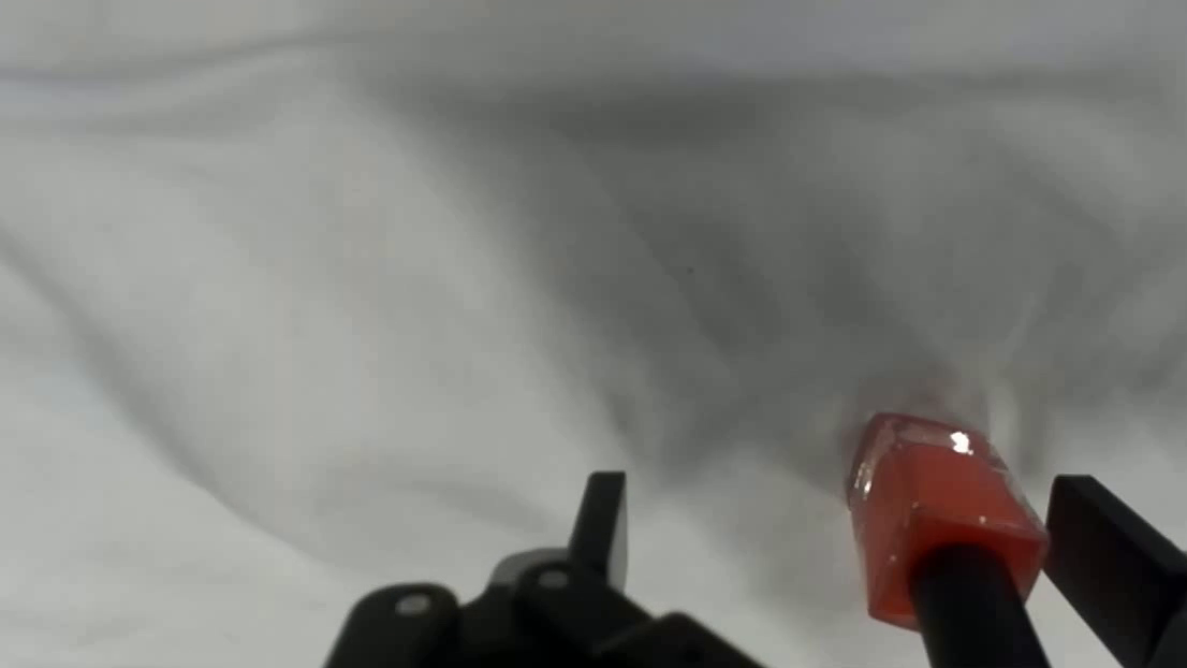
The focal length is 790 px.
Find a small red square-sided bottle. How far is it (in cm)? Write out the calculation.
Location: (937, 495)
Edge pixels: (854, 529), (1023, 496)
Apparent size = √((1023 - 854)² + (529 - 496)²) = 172 px
Actual size ≈ 3.4 cm
Depth = focal length · actual size / apparent size = 790 · 3.4 / 172 = 15.6 cm
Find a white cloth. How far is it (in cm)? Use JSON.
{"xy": [451, 253], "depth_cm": 17.4}
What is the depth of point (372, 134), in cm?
16.6
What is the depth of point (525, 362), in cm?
18.3
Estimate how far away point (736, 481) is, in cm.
18.9
